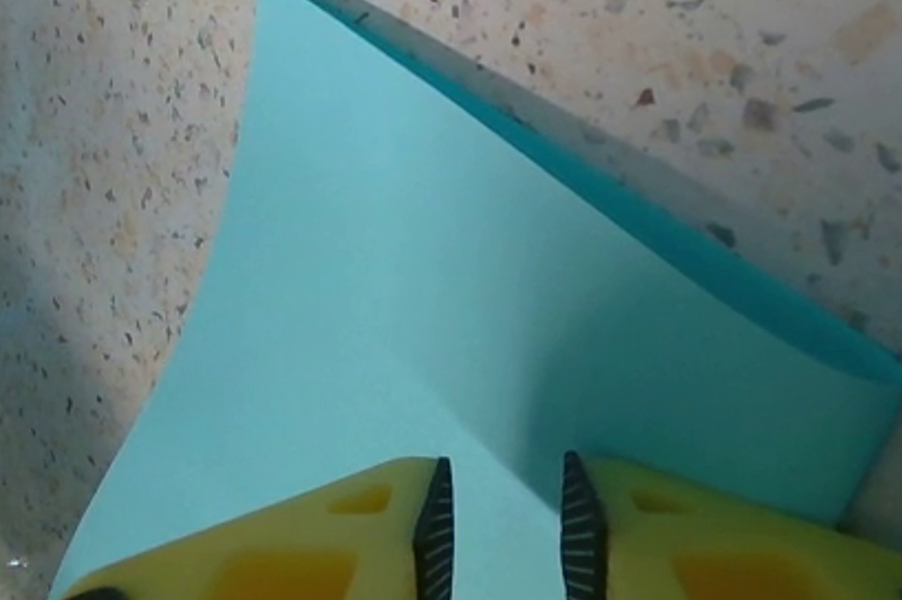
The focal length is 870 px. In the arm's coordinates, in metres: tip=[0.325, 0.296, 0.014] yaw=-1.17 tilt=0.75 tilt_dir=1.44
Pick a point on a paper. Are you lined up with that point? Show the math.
Paper: at (428, 303)
Where the gripper would land if lowered straight down: (541, 481)
Error right in the picture ≈ -0.017 m
Error up in the picture ≈ 0.018 m
Picture right, in the arm's axes = (cos(yaw), sin(yaw)) = (cos(-1.17), sin(-1.17)) = (0.390, -0.921)
Picture up, in the arm's axes = (-sin(yaw), cos(yaw)) = (0.921, 0.390)
Move = error right × picture right + error up × picture up = -0.017 × (0.390, -0.921) + 0.018 × (0.921, 0.390) = (0.010, 0.023) m
Goal = tip + move = (0.325, 0.296) + (0.010, 0.023) = (0.335, 0.319) m
Length of the move = √(0.010² + 0.023²) = 0.025 m
Lined up (within 0.02 m)? 0.025 ≥ 0.02, so no
